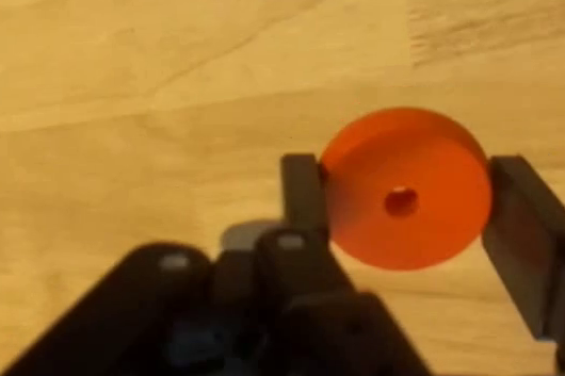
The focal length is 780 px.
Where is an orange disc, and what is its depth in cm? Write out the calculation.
Position in the image: (407, 175)
Edge pixels: (396, 108), (419, 269)
Size in the image = √((419 - 396)² + (269 - 108)²) = 163 px
Real size ≈ 3.5 cm
Depth = focal length × real size / size in the image = 780 × 3.5 / 163 = 16.7 cm
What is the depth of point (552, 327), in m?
0.134
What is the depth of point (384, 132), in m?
0.162
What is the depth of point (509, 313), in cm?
29.1
